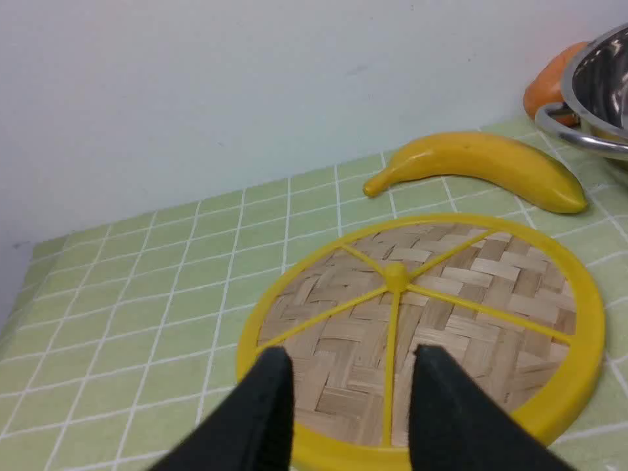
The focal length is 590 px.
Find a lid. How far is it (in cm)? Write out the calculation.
Location: (420, 328)
Endpoints: (236, 374), (604, 308)
Apparent size = √((604 − 236)² + (374 − 308)²) = 374 px
Actual size ≈ 20.9 cm
Distance = focal length × actual size / apparent size = 590 × 20.9 / 374 = 33.0 cm
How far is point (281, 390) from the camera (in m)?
0.099
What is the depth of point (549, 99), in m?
0.488
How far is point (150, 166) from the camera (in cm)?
54.9
